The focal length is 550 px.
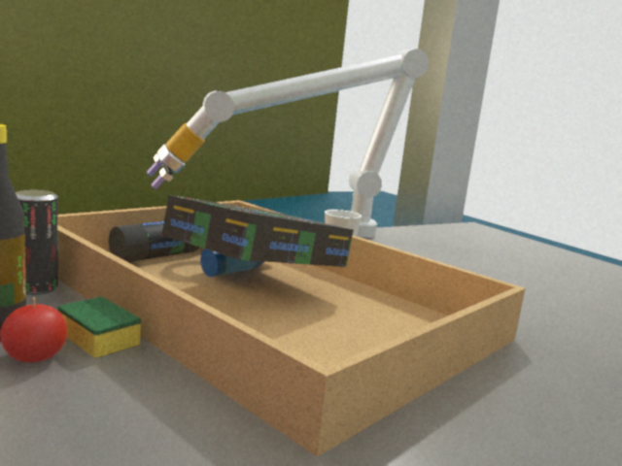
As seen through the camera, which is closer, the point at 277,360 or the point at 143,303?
the point at 277,360

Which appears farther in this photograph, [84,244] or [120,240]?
[120,240]

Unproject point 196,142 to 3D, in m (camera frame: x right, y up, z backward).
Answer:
(-0.229, 0.182, -1.095)

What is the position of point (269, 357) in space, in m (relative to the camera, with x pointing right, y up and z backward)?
(-0.037, -0.111, -0.488)

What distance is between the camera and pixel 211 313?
54.3 cm

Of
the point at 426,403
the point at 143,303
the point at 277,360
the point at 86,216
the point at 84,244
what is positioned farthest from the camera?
the point at 86,216

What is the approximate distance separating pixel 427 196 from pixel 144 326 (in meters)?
1.463

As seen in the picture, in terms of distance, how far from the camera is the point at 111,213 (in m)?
0.912

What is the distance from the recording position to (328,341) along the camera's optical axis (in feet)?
2.220

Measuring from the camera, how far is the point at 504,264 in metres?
1.133

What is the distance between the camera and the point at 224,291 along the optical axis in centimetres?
80.6

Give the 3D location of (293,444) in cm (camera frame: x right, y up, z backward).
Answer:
(-1.6, -18.3, -47.3)

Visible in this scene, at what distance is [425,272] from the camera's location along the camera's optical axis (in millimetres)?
823

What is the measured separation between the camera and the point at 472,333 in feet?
2.091

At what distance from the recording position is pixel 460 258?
44.96 inches

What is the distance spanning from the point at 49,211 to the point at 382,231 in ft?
2.601

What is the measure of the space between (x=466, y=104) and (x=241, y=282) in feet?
4.518

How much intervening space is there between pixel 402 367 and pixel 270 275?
1.333 ft

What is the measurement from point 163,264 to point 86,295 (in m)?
0.179

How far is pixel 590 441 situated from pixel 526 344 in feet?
0.723

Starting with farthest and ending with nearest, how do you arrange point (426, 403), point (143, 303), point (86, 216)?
point (86, 216), point (143, 303), point (426, 403)

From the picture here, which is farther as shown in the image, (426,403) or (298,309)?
(298,309)

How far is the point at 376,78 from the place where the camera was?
115.4cm
